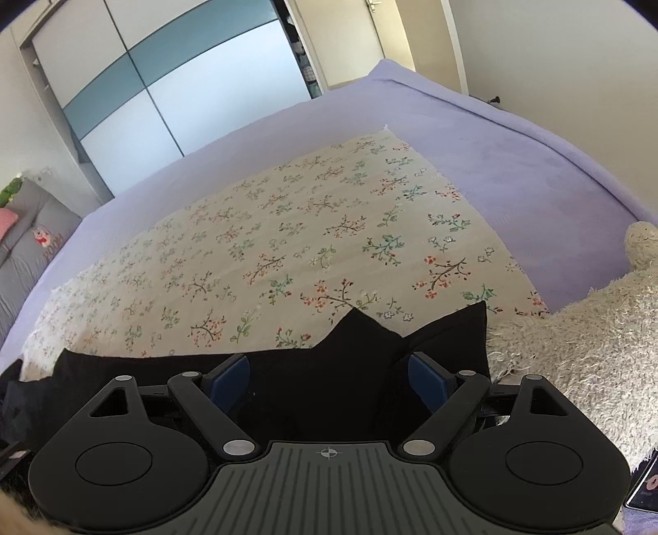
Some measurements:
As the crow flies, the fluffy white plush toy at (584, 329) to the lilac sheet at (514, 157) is 310 millimeters.
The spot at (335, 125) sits 695 millimeters from the camera.
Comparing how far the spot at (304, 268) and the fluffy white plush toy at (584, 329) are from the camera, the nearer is the fluffy white plush toy at (584, 329).
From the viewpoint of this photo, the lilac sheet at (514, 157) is 332 millimeters away.
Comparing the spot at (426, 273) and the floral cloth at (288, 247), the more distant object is the floral cloth at (288, 247).
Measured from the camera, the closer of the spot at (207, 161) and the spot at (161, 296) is the spot at (161, 296).
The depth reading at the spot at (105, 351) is 358 millimeters.
